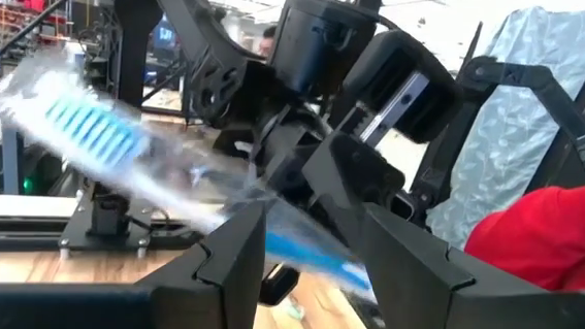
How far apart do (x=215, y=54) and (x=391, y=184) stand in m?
0.204

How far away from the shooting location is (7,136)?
1.330 metres

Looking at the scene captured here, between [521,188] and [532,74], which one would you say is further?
[521,188]

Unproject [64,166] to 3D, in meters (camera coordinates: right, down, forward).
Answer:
(-1.558, 0.014, 2.221)

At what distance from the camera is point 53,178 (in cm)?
196.6

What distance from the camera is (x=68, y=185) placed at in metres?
2.129

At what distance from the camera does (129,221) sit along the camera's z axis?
55.0 cm

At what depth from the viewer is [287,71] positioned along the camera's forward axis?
0.256 metres

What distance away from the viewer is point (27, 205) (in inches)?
22.76

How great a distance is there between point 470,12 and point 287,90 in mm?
3784

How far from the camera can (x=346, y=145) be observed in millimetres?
174

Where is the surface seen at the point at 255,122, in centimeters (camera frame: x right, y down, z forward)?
(-3.1, -3.6, 28.1)

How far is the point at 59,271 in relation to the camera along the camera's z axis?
17.96 inches

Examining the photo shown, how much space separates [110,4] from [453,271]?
46.8 cm

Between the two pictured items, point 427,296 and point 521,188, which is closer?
point 427,296

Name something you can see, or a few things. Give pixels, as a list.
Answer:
- wrapped blue brush (96, 135)

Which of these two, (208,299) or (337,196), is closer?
(208,299)

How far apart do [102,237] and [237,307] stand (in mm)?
544
